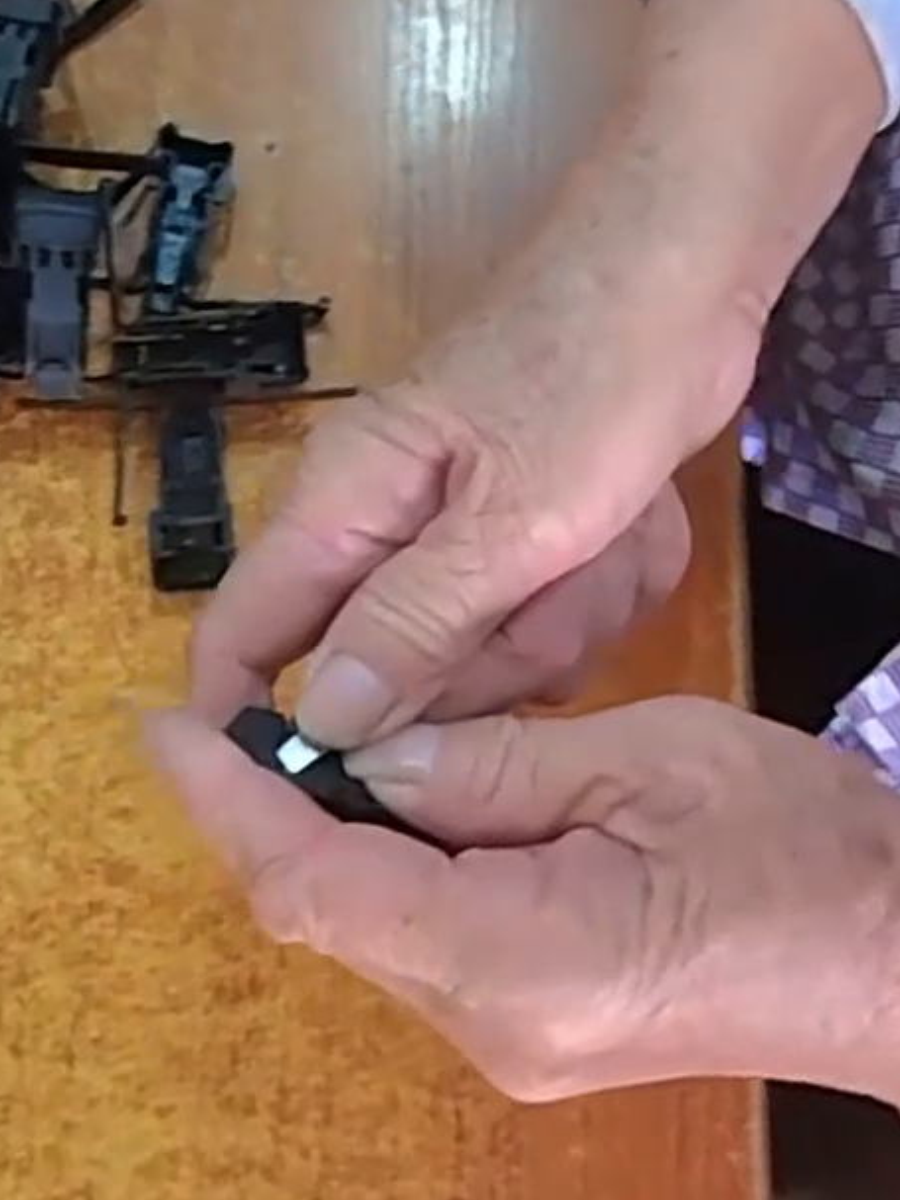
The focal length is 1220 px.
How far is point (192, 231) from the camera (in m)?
0.315
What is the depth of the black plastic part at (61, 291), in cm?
29.3
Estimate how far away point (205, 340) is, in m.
0.306
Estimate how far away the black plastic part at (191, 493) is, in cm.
30.6
